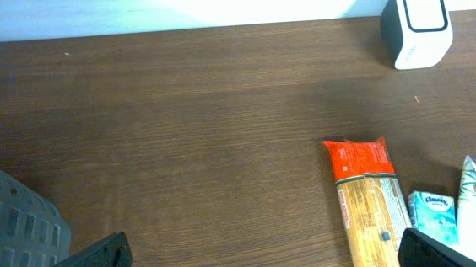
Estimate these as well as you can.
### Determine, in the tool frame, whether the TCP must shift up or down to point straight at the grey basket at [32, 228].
down

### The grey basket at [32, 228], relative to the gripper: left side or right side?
left

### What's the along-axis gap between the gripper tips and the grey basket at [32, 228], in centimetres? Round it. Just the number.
12

